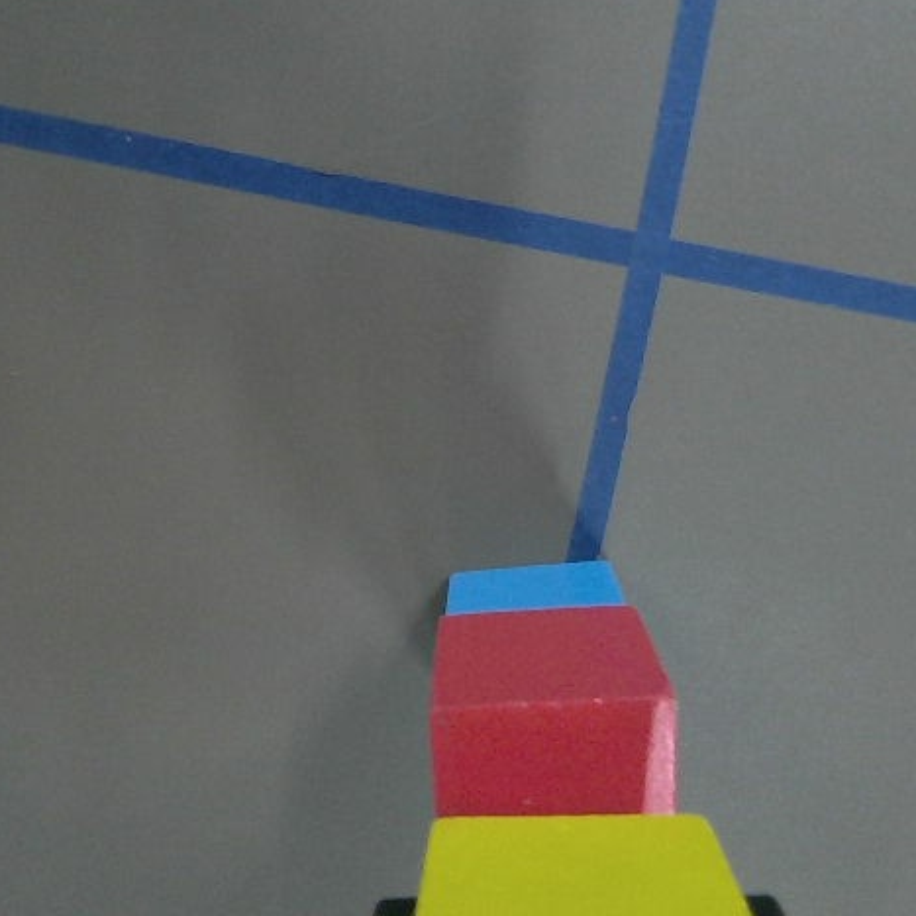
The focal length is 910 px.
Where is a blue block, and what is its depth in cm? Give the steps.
Pixel: (534, 589)
Edges: (449, 592), (619, 582)
Span in pixels = sqrt((619 - 449)^2 + (592 - 582)^2) = 170 px
Actual span ≈ 4.8 cm
Depth = focal length * actual span / span in pixels = 910 * 4.8 / 170 = 25.7 cm
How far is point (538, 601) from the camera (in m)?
0.24
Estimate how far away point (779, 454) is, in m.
0.27
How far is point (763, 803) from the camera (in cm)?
29.6
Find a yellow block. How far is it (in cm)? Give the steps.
Pixel: (579, 867)
Edges: (424, 865), (728, 865)
Span in pixels = 728 - 424 = 304 px
Actual span ≈ 4.8 cm
Depth = focal length * actual span / span in pixels = 910 * 4.8 / 304 = 14.4 cm
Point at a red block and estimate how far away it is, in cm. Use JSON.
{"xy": [546, 728], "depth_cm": 18.8}
